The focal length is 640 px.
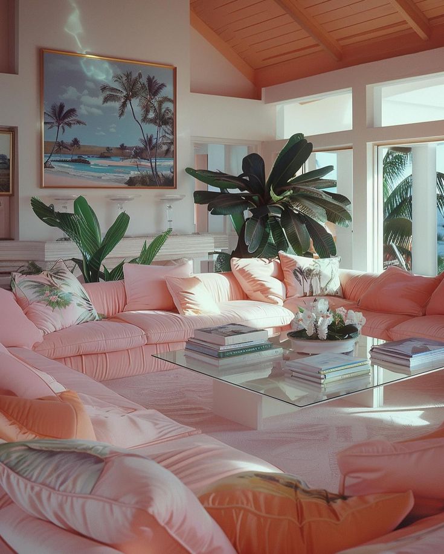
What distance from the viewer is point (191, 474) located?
199cm

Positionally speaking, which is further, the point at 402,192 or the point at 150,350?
the point at 402,192

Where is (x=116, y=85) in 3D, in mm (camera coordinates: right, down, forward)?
(-1128, -2046, 6863)

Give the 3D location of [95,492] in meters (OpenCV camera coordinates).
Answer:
(-0.21, 0.35, 1.05)

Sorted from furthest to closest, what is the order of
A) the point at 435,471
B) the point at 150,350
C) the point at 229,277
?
the point at 229,277 > the point at 150,350 > the point at 435,471

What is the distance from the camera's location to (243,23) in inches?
291

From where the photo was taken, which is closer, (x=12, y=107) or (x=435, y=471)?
(x=435, y=471)

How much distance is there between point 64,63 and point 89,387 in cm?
448

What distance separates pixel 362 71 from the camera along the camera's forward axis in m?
6.76

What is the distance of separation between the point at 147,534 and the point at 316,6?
21.7ft

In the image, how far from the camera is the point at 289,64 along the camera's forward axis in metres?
7.71

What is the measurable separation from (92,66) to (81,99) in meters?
0.37

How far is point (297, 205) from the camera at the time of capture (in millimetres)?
6578

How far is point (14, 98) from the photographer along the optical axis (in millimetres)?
6305

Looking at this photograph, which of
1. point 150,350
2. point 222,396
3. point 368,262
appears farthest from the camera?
point 368,262

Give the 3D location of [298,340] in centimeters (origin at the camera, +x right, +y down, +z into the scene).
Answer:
(44, 36, 370)

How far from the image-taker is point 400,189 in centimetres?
670

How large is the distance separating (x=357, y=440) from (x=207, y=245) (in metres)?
4.26

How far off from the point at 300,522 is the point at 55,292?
11.8 ft

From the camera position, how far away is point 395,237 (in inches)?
268

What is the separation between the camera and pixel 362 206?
6.88m

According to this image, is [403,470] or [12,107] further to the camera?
[12,107]

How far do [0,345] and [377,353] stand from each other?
6.56ft
